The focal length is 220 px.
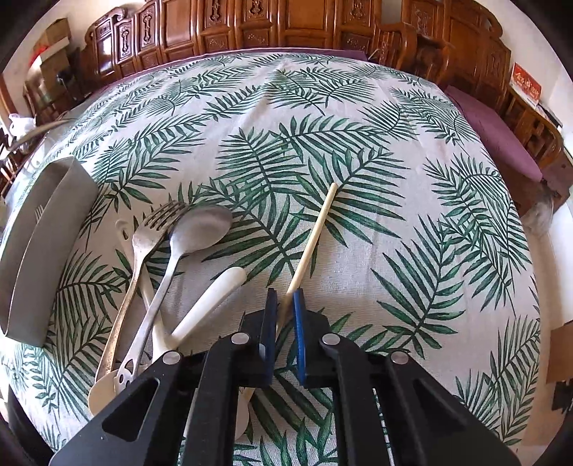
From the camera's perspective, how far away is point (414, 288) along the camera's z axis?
13.0 cm

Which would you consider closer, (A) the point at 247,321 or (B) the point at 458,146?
(A) the point at 247,321

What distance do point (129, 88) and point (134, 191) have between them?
48.7 cm

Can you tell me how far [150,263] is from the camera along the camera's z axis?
0.141 meters

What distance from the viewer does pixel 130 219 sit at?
16.1 centimetres

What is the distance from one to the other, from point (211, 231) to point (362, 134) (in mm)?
180

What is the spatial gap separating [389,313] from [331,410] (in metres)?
0.070

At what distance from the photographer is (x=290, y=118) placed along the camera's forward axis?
218 mm

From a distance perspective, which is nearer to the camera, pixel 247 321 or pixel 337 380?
pixel 337 380

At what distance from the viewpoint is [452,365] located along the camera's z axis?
0.102m

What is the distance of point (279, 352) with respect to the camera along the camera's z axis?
11.5cm

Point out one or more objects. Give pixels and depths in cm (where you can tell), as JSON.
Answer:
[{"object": "wooden chopstick", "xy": [315, 233], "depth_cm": 14.8}, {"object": "palm-leaf cloth", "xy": [358, 107], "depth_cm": 23.5}, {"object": "grey tray", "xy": [39, 243]}, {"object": "metal fork", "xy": [143, 243], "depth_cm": 13.1}, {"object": "metal spoon", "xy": [193, 233], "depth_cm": 14.0}]

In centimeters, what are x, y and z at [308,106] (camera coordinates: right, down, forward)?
(2.9, -16.4, 23.1)

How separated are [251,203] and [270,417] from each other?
0.146 m

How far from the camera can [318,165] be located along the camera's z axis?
181 millimetres

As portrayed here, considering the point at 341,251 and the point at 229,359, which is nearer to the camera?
the point at 229,359

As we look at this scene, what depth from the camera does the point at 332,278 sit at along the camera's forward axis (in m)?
0.135

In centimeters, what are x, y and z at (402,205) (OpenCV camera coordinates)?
(9.6, -3.0, 16.1)
